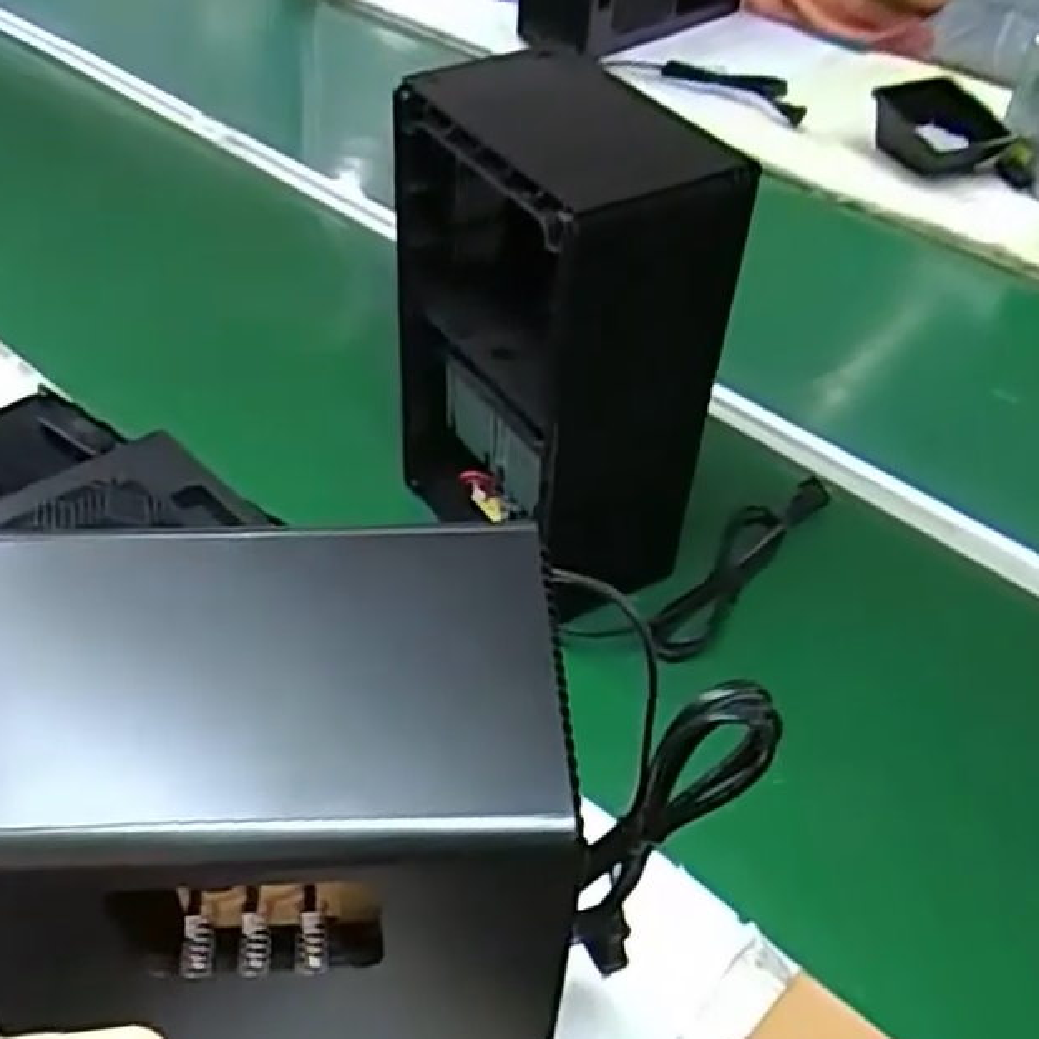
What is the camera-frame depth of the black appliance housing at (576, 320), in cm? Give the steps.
Opposite edges: (576, 55), (576, 572)
Actual size across the line of sight: about 36.8 cm
Size in pixels = 572 - 55 = 517 px
Focal length: about 1120 px
Distance = focal length * actual size / size in pixels = 1120 * 36.8 / 517 = 79.7 cm
